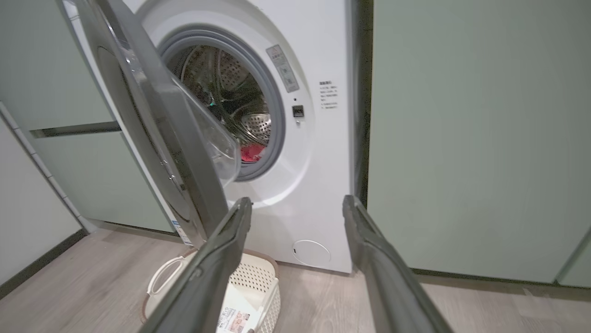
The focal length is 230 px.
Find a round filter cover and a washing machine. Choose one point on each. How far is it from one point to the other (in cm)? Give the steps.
Round filter cover: at (312, 253), depth ≈ 63.1 cm
Washing machine: at (319, 175), depth ≈ 48.7 cm
Difference across the image ≈ 22.0 cm
Depth difference = 63.1 − 48.7 = 14.4 cm
Total distance = √(difference across the image² + depth difference²) = √(22.0² + 14.4²) = 26.3 cm
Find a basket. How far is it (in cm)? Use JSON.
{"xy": [272, 292], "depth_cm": 46.2}
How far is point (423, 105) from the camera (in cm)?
36.7
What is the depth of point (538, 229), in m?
0.417
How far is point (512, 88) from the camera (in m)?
0.320
